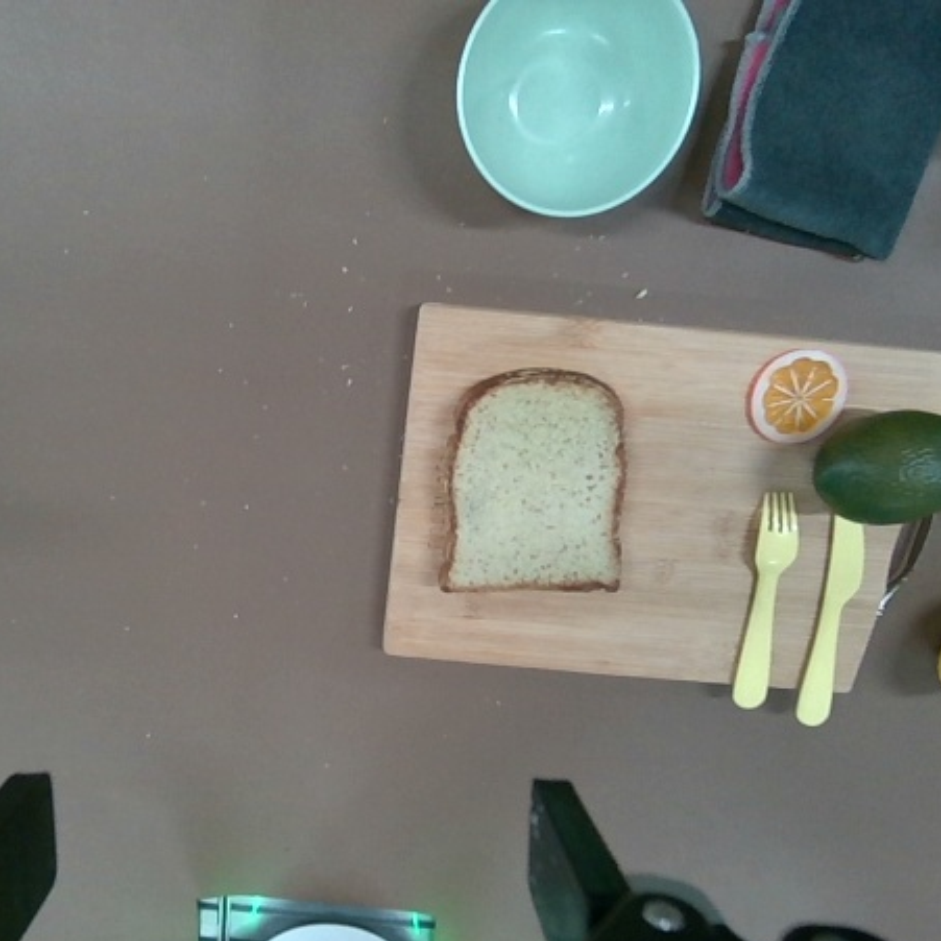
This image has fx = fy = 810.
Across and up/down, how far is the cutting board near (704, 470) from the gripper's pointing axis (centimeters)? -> 23.4 centimeters right, 4.1 centimeters up
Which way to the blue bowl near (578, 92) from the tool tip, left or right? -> right
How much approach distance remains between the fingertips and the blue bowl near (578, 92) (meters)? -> 0.300 meters
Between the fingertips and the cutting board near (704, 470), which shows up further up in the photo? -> the cutting board near (704, 470)
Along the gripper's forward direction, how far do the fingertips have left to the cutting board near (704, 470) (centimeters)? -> 34.5 centimeters
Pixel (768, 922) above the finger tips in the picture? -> no
